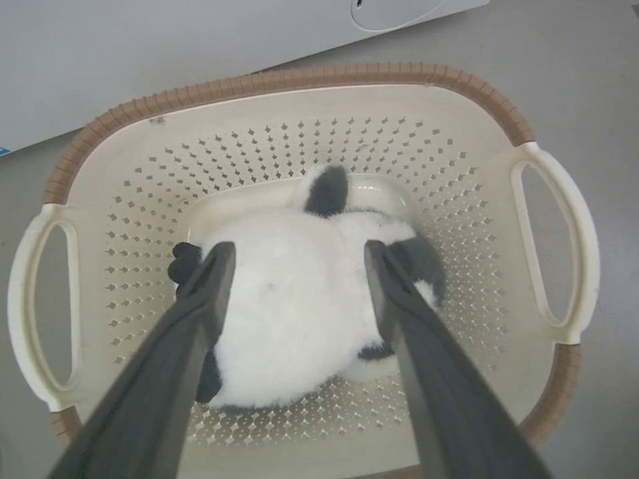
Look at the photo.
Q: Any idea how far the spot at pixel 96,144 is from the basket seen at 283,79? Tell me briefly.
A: Roughly 4.9 in.
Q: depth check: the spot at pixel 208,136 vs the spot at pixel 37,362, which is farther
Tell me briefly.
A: I think the spot at pixel 208,136.
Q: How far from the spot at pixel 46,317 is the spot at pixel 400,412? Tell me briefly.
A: I'd say 14.2 in.
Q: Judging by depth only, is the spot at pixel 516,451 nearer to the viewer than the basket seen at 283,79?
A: Yes.
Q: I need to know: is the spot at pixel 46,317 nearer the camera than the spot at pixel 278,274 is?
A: No.
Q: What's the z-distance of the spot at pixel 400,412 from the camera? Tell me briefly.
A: 9.1 in or so.
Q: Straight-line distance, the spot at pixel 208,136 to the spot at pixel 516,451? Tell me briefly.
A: Around 9.5 in, point to point.
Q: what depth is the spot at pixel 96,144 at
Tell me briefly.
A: 7.8 in from the camera.
